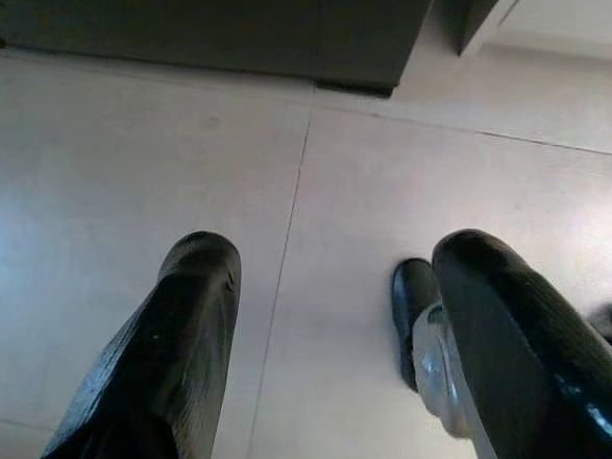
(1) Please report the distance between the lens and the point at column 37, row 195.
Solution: 0.654 m
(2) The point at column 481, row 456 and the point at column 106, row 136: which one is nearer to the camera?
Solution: the point at column 481, row 456
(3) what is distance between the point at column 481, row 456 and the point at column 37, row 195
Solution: 0.734 m
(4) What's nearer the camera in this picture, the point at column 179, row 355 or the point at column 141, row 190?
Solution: the point at column 179, row 355
